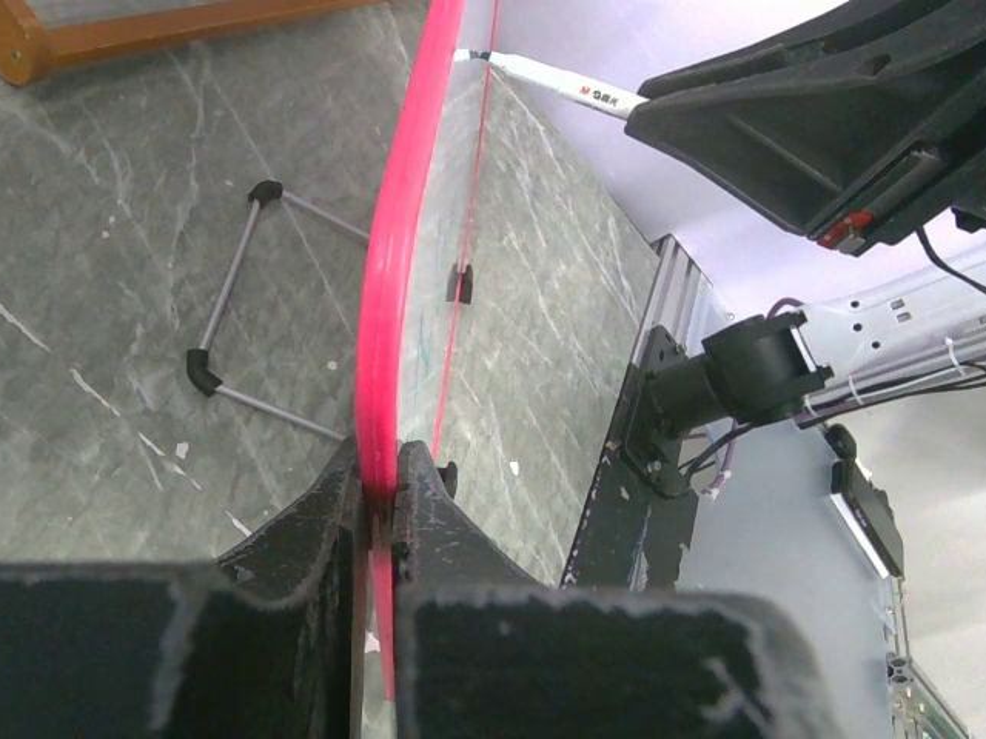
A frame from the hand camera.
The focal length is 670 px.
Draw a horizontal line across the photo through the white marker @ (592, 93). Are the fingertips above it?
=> no
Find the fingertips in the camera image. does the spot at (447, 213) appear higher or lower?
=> higher
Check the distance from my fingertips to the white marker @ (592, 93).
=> 18.2 cm
